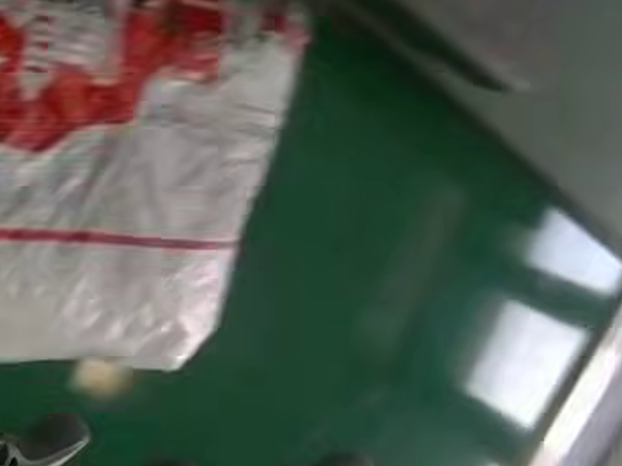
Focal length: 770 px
What's the 3D distance the spot at x=610, y=206 to the spot at x=605, y=15? Roughly is fine. Tell me briefly.
It comes to 11 cm.
Is it the case that the spot at x=477, y=110 lies farther from the camera than the spot at x=621, y=68?
no
Checking: how far is the spot at x=477, y=110 from the spot at x=606, y=20? Roughly is fine. Tell me briefly.
My estimate is 8 cm.
is the spot at x=606, y=20 closer than 20 cm to the camera
no
